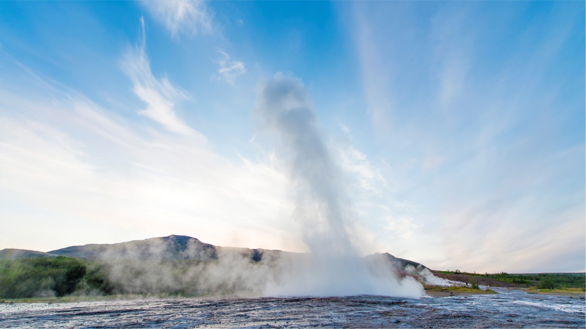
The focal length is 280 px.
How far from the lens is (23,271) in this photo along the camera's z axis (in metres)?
32.6

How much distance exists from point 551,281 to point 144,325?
298 ft

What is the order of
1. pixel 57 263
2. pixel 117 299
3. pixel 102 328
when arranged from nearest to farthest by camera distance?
1. pixel 102 328
2. pixel 117 299
3. pixel 57 263

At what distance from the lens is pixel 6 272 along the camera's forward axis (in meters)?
31.6

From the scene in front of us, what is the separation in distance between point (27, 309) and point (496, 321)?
31280mm

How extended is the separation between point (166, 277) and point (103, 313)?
25963mm

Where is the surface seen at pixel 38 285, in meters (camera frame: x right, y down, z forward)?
(-28.76, 13.71, 32.16)

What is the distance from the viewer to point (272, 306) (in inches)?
878

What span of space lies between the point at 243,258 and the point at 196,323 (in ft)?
121

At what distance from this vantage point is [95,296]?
32.2 meters

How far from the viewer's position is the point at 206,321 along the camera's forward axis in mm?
15914

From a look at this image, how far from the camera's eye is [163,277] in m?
43.1

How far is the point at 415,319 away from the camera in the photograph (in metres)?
17.0

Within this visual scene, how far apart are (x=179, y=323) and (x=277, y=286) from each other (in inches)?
916

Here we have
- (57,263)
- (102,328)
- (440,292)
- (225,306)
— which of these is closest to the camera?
(102,328)

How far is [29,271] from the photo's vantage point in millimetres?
32844

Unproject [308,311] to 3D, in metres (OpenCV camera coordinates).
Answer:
(1.04, 10.06, 19.48)

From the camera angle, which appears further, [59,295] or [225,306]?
[59,295]

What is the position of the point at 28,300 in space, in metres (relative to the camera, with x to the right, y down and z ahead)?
(-24.89, 12.81, 26.83)

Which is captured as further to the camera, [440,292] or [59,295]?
[440,292]

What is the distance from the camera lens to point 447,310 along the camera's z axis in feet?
70.2

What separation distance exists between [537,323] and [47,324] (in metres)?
27.1

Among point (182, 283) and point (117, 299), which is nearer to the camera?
point (117, 299)
